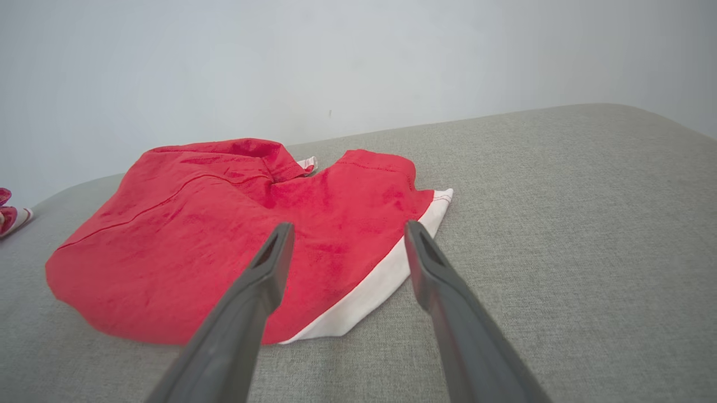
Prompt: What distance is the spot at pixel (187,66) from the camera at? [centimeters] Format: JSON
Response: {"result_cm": 56.9}

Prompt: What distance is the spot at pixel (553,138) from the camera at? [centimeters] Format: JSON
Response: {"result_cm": 30.7}

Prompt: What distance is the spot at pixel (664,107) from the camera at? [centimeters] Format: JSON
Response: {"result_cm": 53.0}

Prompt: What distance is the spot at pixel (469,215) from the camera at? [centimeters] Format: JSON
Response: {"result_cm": 22.3}

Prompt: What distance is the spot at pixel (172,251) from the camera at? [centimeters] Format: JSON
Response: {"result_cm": 20.8}

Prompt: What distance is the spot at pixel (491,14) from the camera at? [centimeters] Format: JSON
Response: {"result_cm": 47.7}

